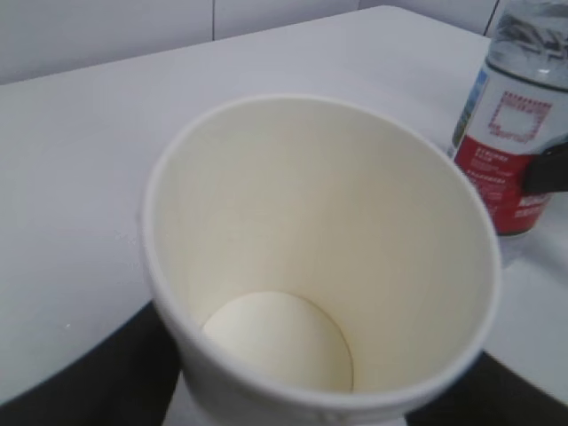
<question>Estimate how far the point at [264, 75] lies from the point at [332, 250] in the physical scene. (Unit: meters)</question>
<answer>0.331 meters</answer>
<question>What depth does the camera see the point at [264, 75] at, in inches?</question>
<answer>17.3 inches</answer>
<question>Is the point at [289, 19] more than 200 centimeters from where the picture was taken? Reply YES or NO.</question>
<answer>NO</answer>
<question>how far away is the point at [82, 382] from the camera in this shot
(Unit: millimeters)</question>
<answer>75 millimeters</answer>
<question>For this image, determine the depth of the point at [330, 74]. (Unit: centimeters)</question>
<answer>46.4 centimeters</answer>
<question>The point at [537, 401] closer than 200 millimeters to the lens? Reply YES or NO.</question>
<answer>YES</answer>
